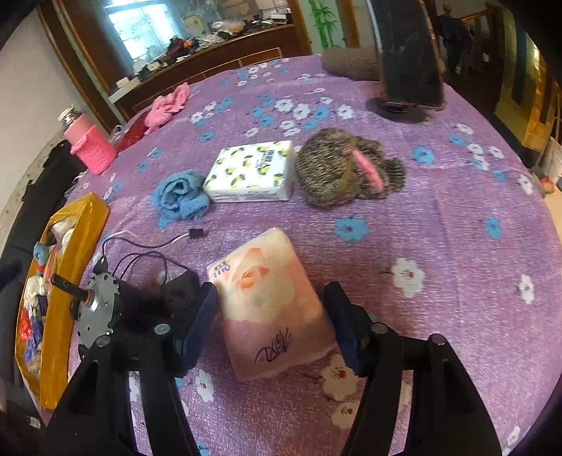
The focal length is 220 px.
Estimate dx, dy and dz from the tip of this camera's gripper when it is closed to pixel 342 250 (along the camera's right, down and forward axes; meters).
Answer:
(0.047, -0.023, 0.009)

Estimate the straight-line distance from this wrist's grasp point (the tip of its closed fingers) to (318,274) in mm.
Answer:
31

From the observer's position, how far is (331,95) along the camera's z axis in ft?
0.845

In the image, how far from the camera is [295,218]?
6.41 inches

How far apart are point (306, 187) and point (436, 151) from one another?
5.86 inches

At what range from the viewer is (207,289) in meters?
0.101

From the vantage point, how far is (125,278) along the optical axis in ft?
0.588

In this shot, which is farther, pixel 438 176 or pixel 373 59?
pixel 373 59

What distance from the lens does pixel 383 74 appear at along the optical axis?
0.526ft

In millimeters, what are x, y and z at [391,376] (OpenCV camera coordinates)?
(38, 45, 48)

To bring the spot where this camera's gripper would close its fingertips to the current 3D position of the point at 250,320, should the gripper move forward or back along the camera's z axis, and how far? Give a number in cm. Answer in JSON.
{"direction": "back", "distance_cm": 2.0}

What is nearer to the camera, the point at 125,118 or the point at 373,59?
the point at 373,59

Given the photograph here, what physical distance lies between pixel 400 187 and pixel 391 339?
0.406 feet

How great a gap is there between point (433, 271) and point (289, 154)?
0.141 m

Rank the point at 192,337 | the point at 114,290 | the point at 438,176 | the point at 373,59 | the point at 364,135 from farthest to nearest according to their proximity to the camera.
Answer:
the point at 373,59 → the point at 364,135 → the point at 438,176 → the point at 114,290 → the point at 192,337

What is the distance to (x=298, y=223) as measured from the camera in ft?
0.523

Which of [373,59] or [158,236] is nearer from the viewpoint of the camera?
[158,236]

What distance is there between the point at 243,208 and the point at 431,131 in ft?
0.728

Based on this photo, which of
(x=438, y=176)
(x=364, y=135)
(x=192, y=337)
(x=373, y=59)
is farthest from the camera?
(x=373, y=59)

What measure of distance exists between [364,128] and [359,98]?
0.084 meters

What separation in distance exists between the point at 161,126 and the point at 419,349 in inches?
20.18

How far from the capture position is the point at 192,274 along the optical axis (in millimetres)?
151

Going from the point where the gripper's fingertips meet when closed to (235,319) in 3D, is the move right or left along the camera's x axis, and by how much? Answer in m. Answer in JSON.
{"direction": "left", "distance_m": 0.020}

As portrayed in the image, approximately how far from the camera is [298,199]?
172 mm

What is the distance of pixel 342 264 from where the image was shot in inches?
5.25

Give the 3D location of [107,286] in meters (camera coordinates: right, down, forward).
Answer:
(-0.103, 0.036, 0.106)

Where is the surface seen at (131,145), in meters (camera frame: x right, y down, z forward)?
(-0.314, -0.194, 0.390)
